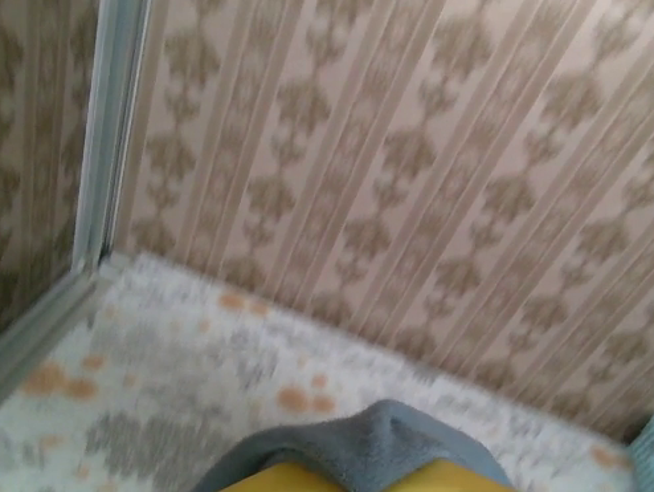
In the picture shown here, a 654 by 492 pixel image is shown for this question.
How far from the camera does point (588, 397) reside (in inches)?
31.19

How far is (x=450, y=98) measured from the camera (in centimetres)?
60.4

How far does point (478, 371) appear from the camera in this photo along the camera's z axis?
802 millimetres

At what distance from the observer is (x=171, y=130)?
681mm

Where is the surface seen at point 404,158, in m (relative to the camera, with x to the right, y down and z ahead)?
(0.098, -0.109, 0.650)

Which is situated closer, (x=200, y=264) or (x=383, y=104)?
(x=383, y=104)

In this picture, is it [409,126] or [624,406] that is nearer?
[409,126]

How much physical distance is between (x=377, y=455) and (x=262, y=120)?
61.2 cm

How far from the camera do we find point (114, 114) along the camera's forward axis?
0.653 meters

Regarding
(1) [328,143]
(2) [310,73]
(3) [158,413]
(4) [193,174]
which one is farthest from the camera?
(4) [193,174]

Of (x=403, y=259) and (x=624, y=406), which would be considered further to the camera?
(x=624, y=406)

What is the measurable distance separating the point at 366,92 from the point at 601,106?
271 mm

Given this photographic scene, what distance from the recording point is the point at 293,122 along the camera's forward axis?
65.0cm

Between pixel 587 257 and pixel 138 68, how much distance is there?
622 mm

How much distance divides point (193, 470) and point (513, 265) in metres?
0.476

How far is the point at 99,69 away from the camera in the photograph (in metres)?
0.614

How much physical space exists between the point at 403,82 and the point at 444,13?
0.084 meters

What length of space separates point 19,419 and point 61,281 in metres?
0.249

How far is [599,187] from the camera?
62.6 centimetres

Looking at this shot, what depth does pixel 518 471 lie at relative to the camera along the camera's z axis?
0.679 meters

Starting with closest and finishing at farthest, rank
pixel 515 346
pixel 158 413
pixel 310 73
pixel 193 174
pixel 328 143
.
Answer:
1. pixel 158 413
2. pixel 310 73
3. pixel 328 143
4. pixel 193 174
5. pixel 515 346

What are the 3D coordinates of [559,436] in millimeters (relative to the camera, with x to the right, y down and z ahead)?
(361, 296, 766)

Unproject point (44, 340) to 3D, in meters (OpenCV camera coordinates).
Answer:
(-0.326, 0.109, 0.604)
